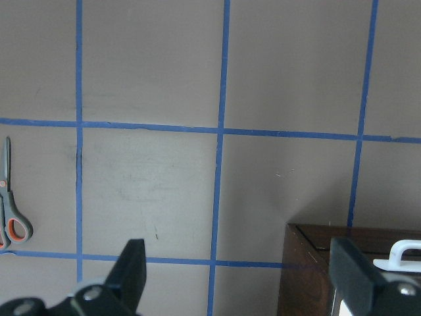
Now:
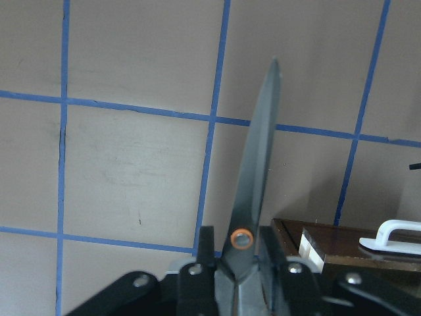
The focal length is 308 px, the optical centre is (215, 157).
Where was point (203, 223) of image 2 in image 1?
[219, 233]
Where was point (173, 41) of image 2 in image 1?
[179, 61]
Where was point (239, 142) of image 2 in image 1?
[247, 151]
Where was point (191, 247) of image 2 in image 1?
[209, 258]
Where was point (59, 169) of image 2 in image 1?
[77, 190]
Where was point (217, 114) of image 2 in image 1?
[224, 126]
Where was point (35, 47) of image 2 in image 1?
[51, 76]
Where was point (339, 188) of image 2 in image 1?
[348, 189]
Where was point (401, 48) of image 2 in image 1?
[393, 51]
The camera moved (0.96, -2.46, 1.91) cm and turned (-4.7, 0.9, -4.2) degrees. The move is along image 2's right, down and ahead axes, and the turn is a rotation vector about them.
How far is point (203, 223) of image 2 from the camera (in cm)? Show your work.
In image 1: (219, 233)
Lens distortion: small
Without the rotation = (219, 233) rotated by (4.7, -0.9, 4.2) degrees = (210, 207)
Disparity in y = 207 − 223 = -16 px
Pixels from centre = 207 − 157 = 50 px
Depth = (focal length × move down − pixels from centre × move ahead) / disparity = (308 × (-2.46) − 50 × 1.91) / (-16) = (-757.68 − 95.5) / (-16) = -853.18 / (-16) = 53.3 cm
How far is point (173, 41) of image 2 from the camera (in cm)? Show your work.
In image 1: (179, 61)
Lens distortion: small
Without the rotation = (179, 61) rotated by (4.7, -0.9, 4.2) degrees = (181, 30)
Disparity in y = 30 − 41 = -11 px
Pixels from centre = 30 − 157 = -127 px
Depth = (focal length × move down − pixels from centre × move ahead) / disparity = (308 × (-2.46) − (-127) × 1.91) / (-11) = (-757.68 − (-242.57)) / (-11) = -515.11 / (-11) = 46.8 cm
